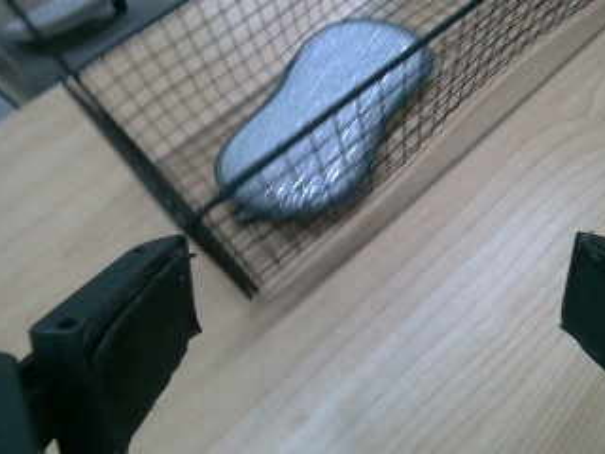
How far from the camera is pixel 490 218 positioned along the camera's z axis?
0.214 m

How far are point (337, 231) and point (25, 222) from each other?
0.227 meters

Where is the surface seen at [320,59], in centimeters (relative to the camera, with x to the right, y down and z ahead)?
(1.3, -11.5, 28.2)

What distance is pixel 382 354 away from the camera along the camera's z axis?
0.631 ft

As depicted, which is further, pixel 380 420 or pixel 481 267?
pixel 481 267

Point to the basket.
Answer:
[167, 178]

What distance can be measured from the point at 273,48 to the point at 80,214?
0.628ft

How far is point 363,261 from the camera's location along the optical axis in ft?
0.719

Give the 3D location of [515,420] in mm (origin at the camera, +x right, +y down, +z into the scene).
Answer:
(89, 81, 164)

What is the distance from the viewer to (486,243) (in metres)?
0.207

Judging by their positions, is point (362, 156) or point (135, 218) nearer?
point (362, 156)

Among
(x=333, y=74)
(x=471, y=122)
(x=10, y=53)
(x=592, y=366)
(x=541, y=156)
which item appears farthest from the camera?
(x=10, y=53)

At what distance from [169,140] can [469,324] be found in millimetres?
238

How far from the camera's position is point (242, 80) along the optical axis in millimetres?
322

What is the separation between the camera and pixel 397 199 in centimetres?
23.4

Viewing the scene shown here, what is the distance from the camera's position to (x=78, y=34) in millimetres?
1573

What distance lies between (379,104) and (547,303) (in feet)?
0.483

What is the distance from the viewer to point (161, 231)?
266mm
